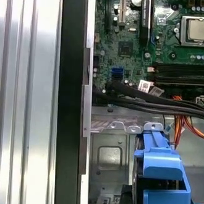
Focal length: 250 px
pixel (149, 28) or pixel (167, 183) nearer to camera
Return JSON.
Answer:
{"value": "pixel (167, 183)"}
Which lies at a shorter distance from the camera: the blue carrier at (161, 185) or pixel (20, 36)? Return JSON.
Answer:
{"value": "blue carrier at (161, 185)"}
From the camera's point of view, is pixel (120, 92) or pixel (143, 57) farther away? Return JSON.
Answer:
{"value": "pixel (143, 57)"}
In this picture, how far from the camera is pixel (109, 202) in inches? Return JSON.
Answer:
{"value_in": 13.4}
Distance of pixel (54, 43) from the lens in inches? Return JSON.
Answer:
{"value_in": 15.4}
